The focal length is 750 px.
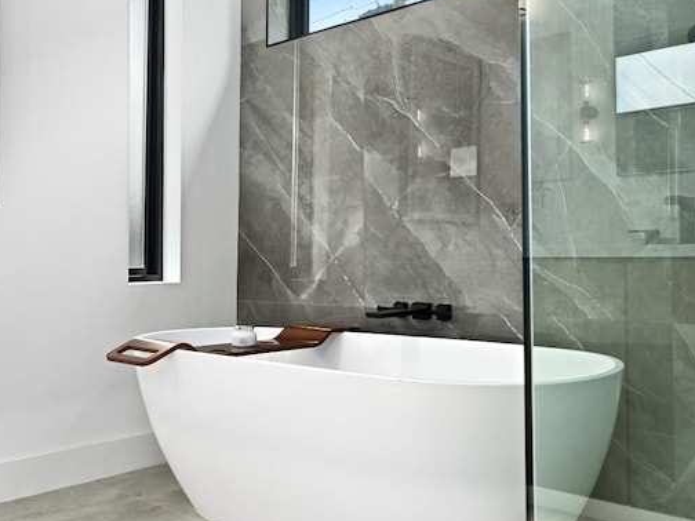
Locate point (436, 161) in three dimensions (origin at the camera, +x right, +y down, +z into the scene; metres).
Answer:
(0.34, -0.38, 2.90)

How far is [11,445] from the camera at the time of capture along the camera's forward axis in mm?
2788

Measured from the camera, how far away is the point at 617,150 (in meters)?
1.30

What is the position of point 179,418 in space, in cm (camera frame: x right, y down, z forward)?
(-53, 50, 237)

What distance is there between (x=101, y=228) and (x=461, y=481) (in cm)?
192

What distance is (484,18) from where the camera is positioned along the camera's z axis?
2782mm

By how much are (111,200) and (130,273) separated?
1.37ft

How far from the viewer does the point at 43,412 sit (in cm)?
288

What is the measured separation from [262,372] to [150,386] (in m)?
0.54

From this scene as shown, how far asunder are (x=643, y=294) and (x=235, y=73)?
9.14ft

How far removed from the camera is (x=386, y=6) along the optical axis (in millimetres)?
3176

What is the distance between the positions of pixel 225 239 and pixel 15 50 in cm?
123

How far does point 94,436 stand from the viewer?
10.0 feet

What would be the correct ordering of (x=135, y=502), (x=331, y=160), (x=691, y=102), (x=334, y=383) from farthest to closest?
(x=331, y=160) > (x=135, y=502) > (x=334, y=383) > (x=691, y=102)

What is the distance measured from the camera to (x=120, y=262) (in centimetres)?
313

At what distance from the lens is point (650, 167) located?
1260mm

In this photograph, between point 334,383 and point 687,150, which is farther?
point 334,383

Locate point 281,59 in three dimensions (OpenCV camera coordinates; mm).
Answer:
(-307, -941, 3511)

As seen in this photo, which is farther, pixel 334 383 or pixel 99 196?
pixel 99 196

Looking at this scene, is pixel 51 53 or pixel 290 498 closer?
pixel 290 498

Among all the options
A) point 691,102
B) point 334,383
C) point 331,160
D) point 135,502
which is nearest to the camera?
point 691,102

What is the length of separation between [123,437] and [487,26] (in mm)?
2204

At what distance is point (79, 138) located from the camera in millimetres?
2995
